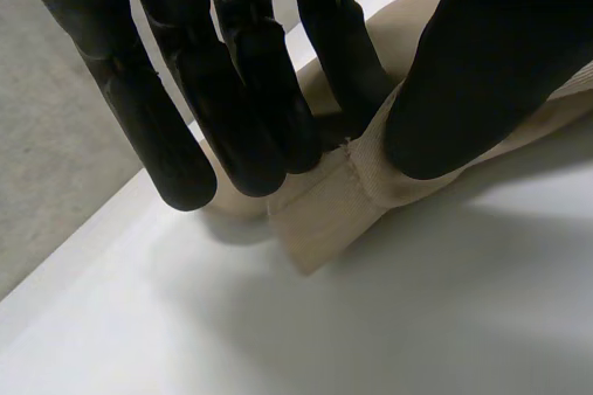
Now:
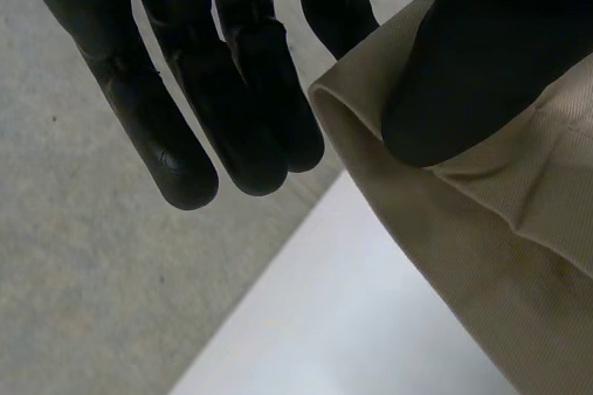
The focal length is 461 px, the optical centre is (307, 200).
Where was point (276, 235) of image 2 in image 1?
[86, 197]
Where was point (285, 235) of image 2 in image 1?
[99, 198]
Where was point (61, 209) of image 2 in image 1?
out of view
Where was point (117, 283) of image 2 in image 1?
out of view
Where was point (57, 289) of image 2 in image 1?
out of view
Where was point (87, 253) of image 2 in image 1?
out of view
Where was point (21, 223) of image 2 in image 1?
out of view
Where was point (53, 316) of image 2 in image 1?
out of view
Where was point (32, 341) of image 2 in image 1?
out of view
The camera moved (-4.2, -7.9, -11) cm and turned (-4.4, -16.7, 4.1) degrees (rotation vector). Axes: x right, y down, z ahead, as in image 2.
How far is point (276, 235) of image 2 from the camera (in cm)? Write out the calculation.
In image 1: (86, 197)
Lens distortion: small
With the camera's turn undone = (86, 197) rotated by (4.4, 16.7, -4.1) degrees = (233, 173)
Disparity in y = 173 - 235 = -62 px
Pixels from centre = 173 - 200 = -27 px
Depth = (focal length * move down - pixels from centre * move ahead) / disparity = (461 * (-7.9) - (-27) * (-11)) / (-62) = (-3641.9 - 297) / (-62) = -3938.9 / (-62) = 63.5 cm
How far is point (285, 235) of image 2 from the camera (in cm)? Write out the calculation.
In image 1: (99, 198)
Lens distortion: small
With the camera's turn undone = (99, 198) rotated by (4.4, 16.7, -4.1) degrees = (244, 173)
Disparity in y = 173 - 235 = -62 px
Pixels from centre = 173 - 200 = -27 px
Depth = (focal length * move down - pixels from centre * move ahead) / disparity = (461 * (-7.9) - (-27) * (-11)) / (-62) = (-3641.9 - 297) / (-62) = -3938.9 / (-62) = 63.5 cm
